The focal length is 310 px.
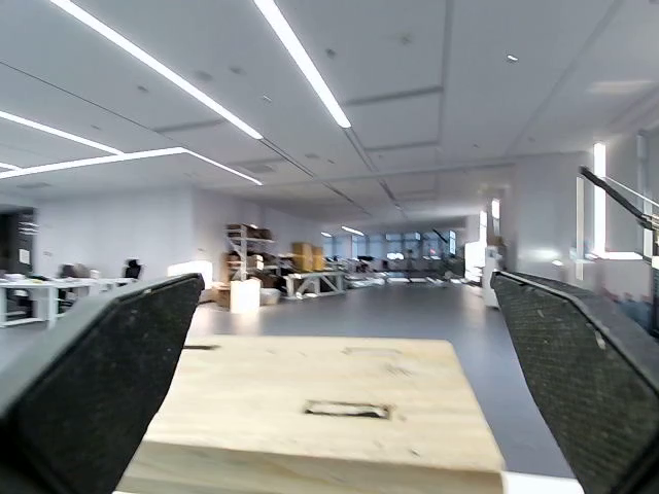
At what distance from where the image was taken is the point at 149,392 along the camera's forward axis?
2.73 inches

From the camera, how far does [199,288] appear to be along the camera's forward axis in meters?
0.09

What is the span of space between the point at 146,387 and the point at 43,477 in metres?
0.02

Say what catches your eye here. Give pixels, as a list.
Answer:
- seat board (309, 416)

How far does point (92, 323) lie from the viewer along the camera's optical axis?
0.196 feet

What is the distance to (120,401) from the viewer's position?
0.201ft

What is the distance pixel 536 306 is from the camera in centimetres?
7.4

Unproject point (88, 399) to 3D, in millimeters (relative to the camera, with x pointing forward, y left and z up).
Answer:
(54, 44, -24)

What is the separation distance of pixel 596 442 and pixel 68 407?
93mm

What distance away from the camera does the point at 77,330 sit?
0.06 m

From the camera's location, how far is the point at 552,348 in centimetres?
6.9

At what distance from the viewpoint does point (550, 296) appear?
70 millimetres

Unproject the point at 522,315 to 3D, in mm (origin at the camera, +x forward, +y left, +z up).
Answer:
(80, -46, -14)
